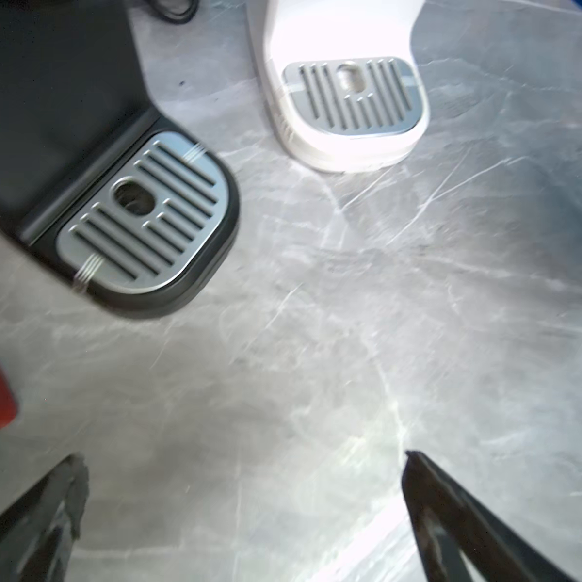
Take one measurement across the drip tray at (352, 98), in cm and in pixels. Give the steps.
Real size ≈ 9.8 cm
Edges: (292, 101), (419, 94)
Size in the image = √((419 - 292)² + (101 - 94)²) = 127 px
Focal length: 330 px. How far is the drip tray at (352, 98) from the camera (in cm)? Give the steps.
Depth = focal length × real size / size in the image = 330 × 9.8 / 127 = 25.5 cm
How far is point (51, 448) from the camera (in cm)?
17.0
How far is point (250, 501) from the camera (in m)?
0.17
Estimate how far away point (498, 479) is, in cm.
18.7
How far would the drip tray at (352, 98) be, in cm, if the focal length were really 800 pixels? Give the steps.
Depth = focal length × real size / size in the image = 800 × 9.8 / 127 = 61.7 cm
